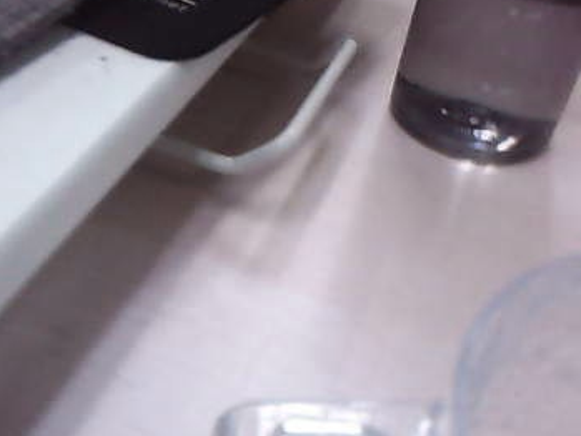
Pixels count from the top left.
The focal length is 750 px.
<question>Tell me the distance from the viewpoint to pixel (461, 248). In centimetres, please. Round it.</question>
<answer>27</answer>
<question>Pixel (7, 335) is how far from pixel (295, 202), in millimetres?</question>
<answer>112</answer>
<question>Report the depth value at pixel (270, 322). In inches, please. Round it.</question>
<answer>9</answer>
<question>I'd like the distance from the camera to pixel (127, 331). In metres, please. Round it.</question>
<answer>0.22</answer>
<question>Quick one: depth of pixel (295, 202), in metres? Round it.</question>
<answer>0.27</answer>
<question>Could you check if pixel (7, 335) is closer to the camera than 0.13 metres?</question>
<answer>no</answer>
